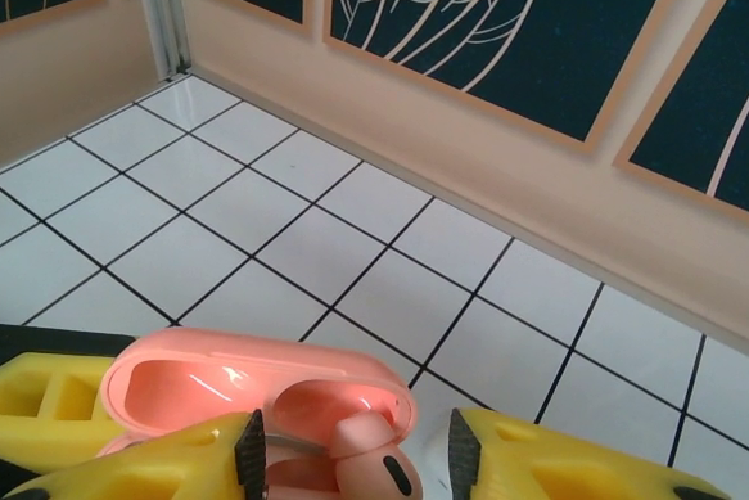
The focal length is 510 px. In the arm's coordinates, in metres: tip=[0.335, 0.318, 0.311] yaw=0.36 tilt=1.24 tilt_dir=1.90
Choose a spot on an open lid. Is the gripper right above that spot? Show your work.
Open lid: pixel (231, 381)
Spot straight below the gripper: (352, 463)
Offset right in the image ≈ -0.025 m
Offset up in the image ≈ 0.011 m
Image right, in the arm's axes = (cos(yaw), sin(yaw)) = (cos(0.36), sin(0.36)) = (0.936, 0.352)
Image up, in the arm's axes = (-sin(yaw), cos(yaw)) = (-0.352, 0.936)
Move = offset right × image right + offset up × image up = -0.025 × (0.936, 0.352) + 0.011 × (-0.352, 0.936) = (-0.027, 0.001) m
Target = tip + move = (0.335, 0.318) + (-0.027, 0.001) = (0.308, 0.319) m
Length of the move = √((-0.027)² + 0.001²) = 0.027 m
Lined up (within 0.02 m)? 0.027 ≥ 0.02, so no
